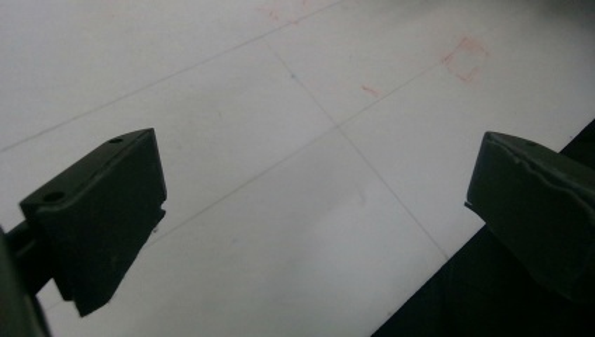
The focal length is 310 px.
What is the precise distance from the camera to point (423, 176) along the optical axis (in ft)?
0.67

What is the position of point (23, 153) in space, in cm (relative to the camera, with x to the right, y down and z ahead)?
(-15.6, -0.9, 17.1)

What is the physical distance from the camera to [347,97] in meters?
0.22

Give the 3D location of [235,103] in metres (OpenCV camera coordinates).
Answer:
(-0.042, -0.044, 0.204)

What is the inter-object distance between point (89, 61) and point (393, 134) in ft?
0.69

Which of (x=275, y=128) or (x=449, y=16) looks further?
(x=449, y=16)

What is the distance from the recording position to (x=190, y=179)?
180mm

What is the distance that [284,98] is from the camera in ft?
0.69

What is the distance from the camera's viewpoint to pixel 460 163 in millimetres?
211

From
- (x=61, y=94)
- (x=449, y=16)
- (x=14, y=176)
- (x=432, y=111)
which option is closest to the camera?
(x=14, y=176)

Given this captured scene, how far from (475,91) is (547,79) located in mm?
76

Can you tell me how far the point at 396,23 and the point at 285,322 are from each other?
24.2 cm

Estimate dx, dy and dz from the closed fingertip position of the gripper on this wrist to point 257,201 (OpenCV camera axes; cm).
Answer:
(-2.8, 2.4, 7.2)

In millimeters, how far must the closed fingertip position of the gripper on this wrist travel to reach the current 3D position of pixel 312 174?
85

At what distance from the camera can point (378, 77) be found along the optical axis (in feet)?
0.75

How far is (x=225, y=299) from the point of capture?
15.7 cm

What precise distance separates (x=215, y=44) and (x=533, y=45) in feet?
0.91

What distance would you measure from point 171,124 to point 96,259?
0.14m

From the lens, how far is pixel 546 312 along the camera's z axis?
0.18 metres

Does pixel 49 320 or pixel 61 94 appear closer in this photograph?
pixel 49 320

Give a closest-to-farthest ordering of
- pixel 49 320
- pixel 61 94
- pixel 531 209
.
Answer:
pixel 531 209 < pixel 49 320 < pixel 61 94

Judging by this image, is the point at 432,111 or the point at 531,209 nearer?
the point at 531,209

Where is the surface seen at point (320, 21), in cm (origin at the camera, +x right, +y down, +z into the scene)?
(1.8, -11.8, 24.4)

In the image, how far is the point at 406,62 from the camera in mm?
240

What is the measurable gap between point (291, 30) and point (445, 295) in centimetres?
21.1

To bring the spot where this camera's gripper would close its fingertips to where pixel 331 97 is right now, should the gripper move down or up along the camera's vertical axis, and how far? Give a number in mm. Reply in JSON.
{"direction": "up", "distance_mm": 46}

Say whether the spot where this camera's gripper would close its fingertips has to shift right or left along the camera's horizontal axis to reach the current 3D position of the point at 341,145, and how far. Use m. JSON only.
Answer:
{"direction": "right", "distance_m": 0.025}
